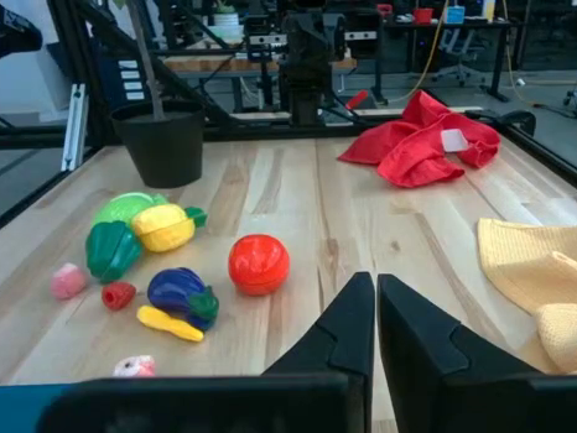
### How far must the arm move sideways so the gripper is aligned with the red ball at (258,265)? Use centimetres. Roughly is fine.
The lateral move that lines the hand up with the red ball at (258,265) is 8 cm to the left.

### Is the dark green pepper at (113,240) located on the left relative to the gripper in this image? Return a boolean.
True

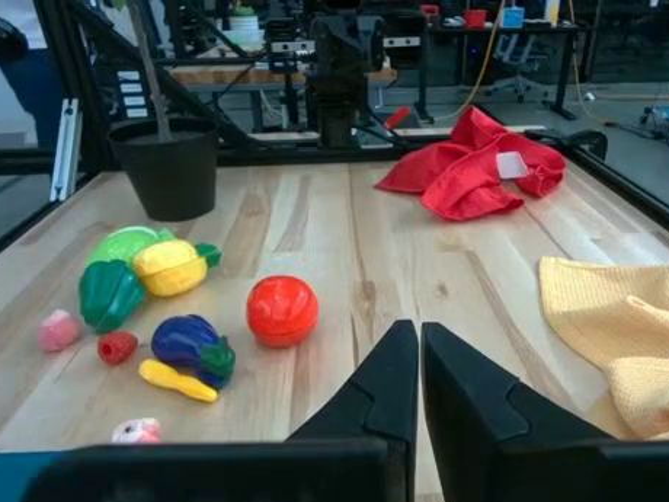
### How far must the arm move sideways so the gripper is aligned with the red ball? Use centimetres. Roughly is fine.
The lateral move that lines the hand up with the red ball is 9 cm to the left.

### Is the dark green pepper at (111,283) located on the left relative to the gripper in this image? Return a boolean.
True

